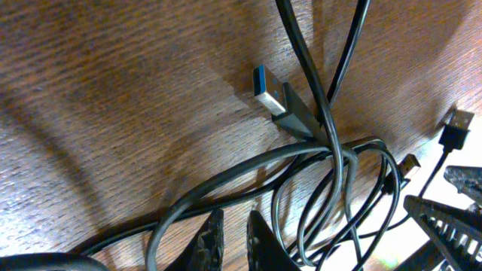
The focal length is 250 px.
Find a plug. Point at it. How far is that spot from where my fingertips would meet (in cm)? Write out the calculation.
Where the fingertips would meet: at (239, 222), depth: about 9.5 cm
Plug: at (456, 129), depth: about 18.3 cm
Forward = object depth - fingertip depth = 18.3 - 9.5 = 8.8 cm
Right of the fingertips: about 16.3 cm
Down from the fingertips: about -3.9 cm
Distance = sqrt(forward^2 + right^2 + down^2) = sqrt(8.8^2 + 16.3^2 + (-3.9)^2) = 18.9 cm
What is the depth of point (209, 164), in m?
0.091
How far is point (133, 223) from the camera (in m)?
0.088
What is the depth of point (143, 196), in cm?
8.4
